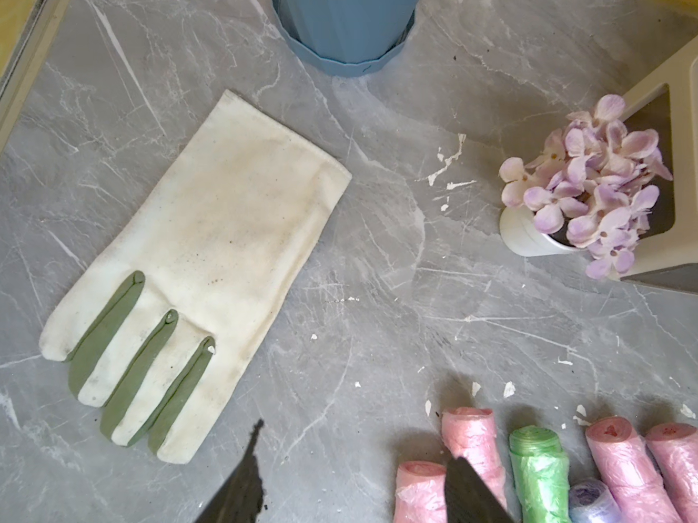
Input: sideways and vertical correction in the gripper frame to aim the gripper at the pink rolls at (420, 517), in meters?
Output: It's 0.049 m to the right and 0.159 m down in the gripper's frame.
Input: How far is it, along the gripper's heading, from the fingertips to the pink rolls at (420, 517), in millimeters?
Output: 84 mm or so.
